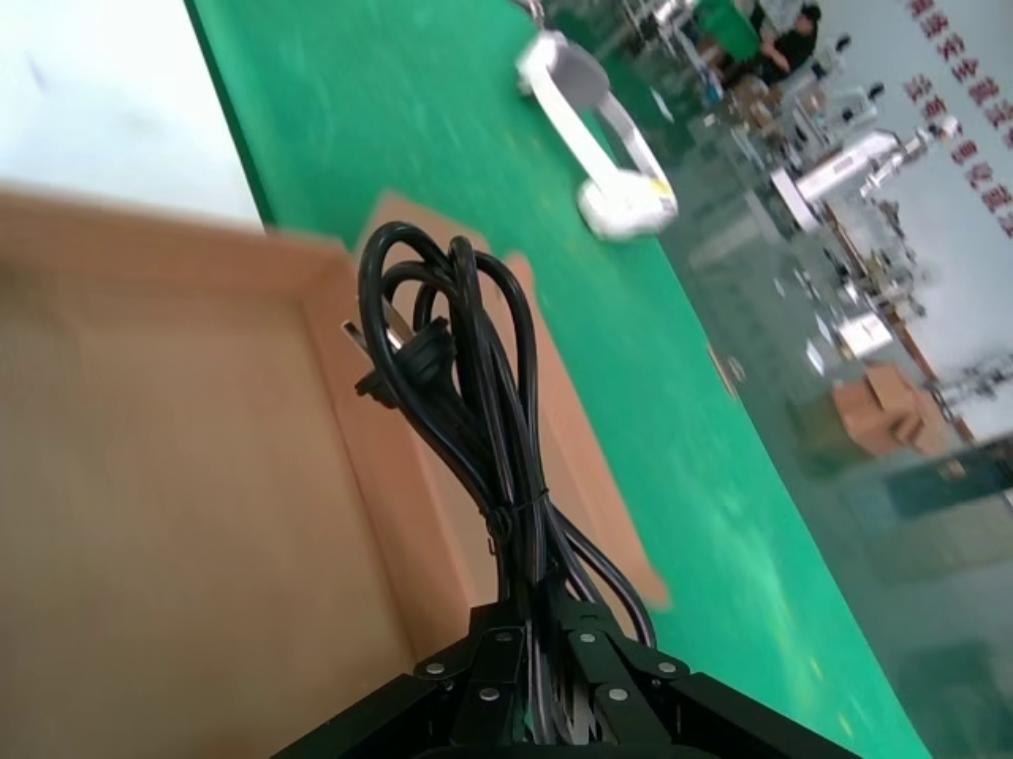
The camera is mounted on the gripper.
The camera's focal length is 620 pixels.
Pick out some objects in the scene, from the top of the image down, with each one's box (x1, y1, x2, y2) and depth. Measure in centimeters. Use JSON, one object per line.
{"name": "open cardboard box", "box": [0, 193, 665, 757], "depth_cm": 28.2}
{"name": "open cardboard box", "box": [833, 364, 947, 455], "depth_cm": 338.8}

